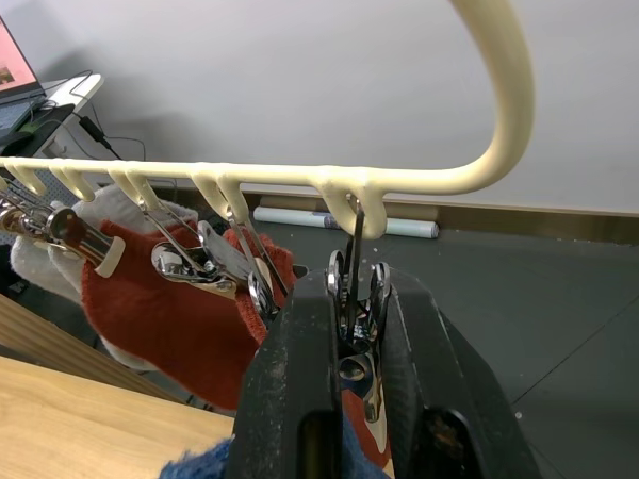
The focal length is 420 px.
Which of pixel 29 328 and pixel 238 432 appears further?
pixel 29 328

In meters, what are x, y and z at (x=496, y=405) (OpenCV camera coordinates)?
(0.027, 0.025, 0.064)

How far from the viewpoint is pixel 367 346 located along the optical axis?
0.095 meters

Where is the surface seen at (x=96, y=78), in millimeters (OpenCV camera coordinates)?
(-571, -413, 1049)

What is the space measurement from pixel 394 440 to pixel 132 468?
26.7cm

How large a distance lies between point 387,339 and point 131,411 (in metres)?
0.279

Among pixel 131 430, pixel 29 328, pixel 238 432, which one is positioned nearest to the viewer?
pixel 238 432

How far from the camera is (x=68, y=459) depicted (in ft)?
0.962

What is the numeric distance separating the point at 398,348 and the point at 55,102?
1.230 m

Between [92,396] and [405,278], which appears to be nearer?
[405,278]

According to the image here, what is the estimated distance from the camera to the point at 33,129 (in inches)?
38.32

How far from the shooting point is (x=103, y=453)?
28.6 cm

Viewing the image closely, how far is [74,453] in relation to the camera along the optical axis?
29.4 cm

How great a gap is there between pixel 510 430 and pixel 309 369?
0.031 meters

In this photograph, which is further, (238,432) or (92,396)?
(92,396)

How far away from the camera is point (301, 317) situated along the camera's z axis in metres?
0.076

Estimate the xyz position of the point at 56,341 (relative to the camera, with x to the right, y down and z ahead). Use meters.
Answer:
(-0.351, 0.136, 0.551)

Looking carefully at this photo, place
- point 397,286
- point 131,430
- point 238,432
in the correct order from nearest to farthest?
1. point 238,432
2. point 397,286
3. point 131,430

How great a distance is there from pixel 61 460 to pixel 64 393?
0.053 m

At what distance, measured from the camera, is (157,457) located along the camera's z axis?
272 millimetres

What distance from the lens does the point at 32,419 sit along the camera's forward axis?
0.325 m

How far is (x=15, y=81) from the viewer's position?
43.22 inches

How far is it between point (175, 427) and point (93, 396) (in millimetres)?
85
